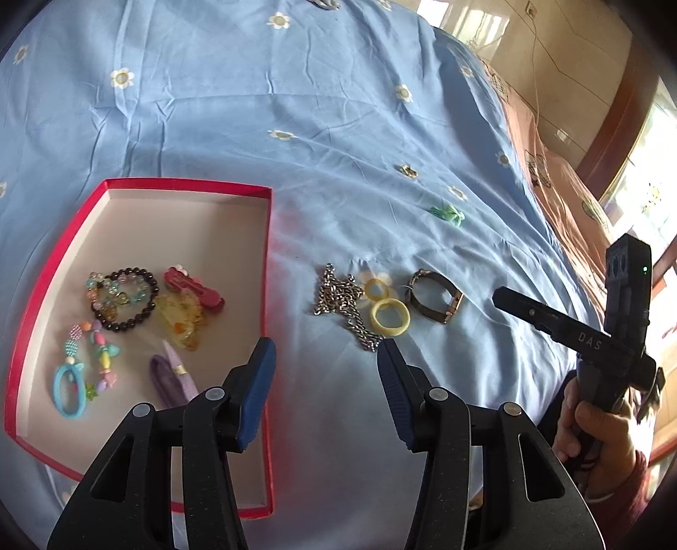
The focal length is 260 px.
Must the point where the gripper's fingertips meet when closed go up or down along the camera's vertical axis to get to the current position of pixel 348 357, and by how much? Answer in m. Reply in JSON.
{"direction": "down", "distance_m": 0.026}

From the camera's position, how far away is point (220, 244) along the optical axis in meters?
0.232

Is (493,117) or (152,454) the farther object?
(493,117)

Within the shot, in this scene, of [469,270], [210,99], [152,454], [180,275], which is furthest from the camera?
[210,99]

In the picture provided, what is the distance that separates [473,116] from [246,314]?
0.742m

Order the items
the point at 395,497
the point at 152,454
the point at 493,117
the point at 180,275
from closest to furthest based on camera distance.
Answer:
the point at 152,454 → the point at 395,497 → the point at 180,275 → the point at 493,117

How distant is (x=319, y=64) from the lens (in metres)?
0.403

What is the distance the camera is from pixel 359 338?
8.12 inches

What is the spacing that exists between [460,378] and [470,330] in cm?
6.2

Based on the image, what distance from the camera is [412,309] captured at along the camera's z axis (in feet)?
0.788

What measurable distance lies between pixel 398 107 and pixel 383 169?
258 mm

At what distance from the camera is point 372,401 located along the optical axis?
6.75 inches

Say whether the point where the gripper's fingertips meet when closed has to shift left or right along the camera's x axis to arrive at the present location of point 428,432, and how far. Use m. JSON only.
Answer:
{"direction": "right", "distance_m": 0.030}

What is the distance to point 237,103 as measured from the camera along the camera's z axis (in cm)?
37.3

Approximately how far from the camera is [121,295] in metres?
0.167

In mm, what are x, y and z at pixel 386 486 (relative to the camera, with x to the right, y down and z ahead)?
(41, 140, 130)

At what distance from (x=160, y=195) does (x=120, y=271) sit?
0.108 meters

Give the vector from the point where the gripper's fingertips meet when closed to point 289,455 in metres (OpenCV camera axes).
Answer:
(-0.023, 0.078, 0.007)

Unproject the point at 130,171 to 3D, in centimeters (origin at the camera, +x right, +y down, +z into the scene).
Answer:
(-28.4, -15.6, 27.5)

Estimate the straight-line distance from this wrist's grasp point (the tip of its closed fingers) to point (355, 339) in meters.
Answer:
0.080

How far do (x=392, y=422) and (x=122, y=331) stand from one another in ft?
0.703

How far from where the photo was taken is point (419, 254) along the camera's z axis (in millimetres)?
294

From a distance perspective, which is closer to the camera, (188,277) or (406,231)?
(188,277)

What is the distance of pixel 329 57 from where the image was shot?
0.403 m

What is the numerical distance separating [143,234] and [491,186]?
0.712 m

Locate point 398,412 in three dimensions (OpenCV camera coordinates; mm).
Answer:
(25, 46, 78)

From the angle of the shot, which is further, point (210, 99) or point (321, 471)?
point (210, 99)
